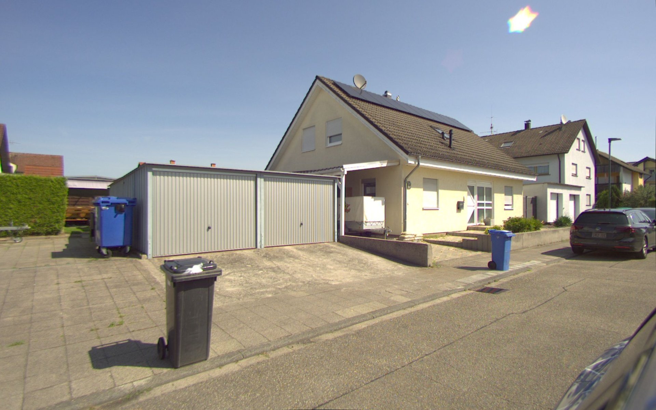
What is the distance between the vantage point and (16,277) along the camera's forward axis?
18.7 ft

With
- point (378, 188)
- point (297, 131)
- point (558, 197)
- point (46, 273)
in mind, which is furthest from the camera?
point (558, 197)

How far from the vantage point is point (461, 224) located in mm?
15806

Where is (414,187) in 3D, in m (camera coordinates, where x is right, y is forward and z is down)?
(3.64, 13.61, -0.52)

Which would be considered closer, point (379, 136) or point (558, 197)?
point (379, 136)

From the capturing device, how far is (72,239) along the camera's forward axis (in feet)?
35.7

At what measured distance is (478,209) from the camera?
17.0 m

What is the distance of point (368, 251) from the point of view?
32.2 ft

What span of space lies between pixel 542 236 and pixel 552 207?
35.6 ft

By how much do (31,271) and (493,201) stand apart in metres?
18.6

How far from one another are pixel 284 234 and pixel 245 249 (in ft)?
4.25

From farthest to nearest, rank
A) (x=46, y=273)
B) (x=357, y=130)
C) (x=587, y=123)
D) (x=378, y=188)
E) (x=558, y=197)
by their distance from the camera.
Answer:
(x=587, y=123) → (x=558, y=197) → (x=357, y=130) → (x=378, y=188) → (x=46, y=273)

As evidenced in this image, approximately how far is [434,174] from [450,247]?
3.81m

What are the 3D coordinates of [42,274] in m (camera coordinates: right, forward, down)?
(-4.92, 5.93, 1.23)

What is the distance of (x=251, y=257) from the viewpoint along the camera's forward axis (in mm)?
8172

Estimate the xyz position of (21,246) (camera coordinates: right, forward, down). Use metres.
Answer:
(-8.18, 9.18, 1.18)

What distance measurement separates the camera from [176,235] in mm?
7881

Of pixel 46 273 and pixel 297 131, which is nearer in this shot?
pixel 46 273

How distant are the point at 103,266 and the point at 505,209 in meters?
18.7

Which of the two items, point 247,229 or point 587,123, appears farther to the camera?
point 587,123

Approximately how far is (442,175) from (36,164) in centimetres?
4885

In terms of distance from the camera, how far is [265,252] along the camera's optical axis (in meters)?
8.73

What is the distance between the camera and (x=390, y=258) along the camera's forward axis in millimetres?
9177
